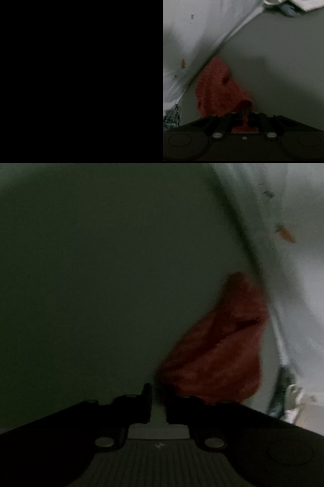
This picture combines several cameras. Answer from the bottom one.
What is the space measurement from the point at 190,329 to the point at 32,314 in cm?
19.6

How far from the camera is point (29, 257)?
0.407 feet

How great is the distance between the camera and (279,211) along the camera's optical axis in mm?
334

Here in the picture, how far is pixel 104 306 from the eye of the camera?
172 mm

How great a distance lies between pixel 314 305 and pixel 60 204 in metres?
0.640

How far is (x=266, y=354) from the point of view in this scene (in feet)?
1.709

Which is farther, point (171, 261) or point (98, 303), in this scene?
point (171, 261)

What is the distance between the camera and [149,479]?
0.040 metres

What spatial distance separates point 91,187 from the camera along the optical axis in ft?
0.538

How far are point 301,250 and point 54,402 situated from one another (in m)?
0.578

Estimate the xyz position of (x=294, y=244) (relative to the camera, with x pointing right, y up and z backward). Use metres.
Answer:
(0.343, 0.220, -0.367)

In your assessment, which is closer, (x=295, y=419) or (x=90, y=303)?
(x=90, y=303)

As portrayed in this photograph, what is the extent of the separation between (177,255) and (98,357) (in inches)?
6.91

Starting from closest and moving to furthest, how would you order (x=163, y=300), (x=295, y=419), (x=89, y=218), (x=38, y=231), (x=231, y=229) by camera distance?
1. (x=38, y=231)
2. (x=89, y=218)
3. (x=163, y=300)
4. (x=231, y=229)
5. (x=295, y=419)

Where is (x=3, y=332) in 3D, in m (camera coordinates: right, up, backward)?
(-0.117, -0.002, -0.103)

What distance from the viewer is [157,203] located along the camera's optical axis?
9.28 inches

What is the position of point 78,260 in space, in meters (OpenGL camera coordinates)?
(-0.077, 0.061, -0.156)

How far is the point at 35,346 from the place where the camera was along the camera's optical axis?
0.121 m

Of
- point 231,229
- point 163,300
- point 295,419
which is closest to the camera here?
point 163,300

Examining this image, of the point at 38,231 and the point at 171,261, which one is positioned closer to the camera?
the point at 38,231

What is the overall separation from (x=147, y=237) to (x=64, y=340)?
0.157 m

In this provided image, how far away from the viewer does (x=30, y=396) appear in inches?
4.31

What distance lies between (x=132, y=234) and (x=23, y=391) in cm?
19.5
